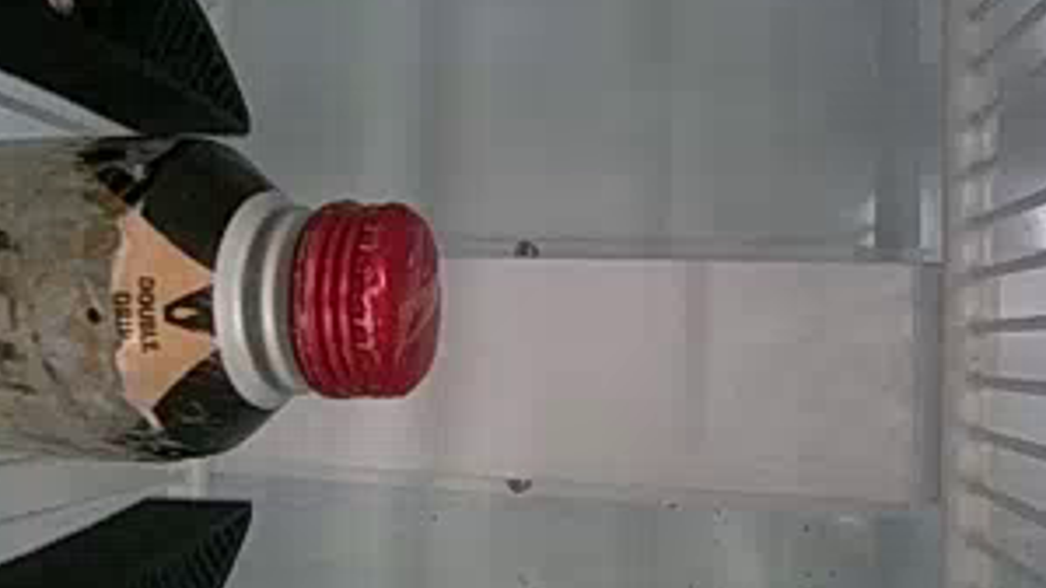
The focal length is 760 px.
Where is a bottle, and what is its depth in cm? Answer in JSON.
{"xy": [124, 302], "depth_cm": 13.0}
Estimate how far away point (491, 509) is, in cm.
29.4
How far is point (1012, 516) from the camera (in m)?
0.226
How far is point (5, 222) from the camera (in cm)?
13.3
